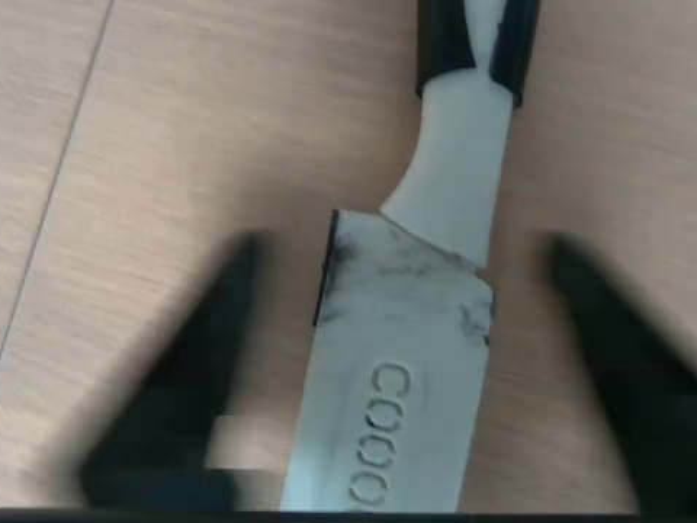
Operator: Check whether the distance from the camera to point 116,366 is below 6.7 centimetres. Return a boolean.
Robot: false
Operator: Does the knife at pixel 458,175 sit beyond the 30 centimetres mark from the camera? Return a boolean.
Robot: false
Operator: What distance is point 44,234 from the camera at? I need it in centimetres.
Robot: That's 12.7 centimetres.
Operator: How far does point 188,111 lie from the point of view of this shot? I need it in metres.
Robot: Roughly 0.129 metres from the viewpoint.
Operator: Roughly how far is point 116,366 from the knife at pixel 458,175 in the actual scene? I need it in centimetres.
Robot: Approximately 10.0 centimetres.
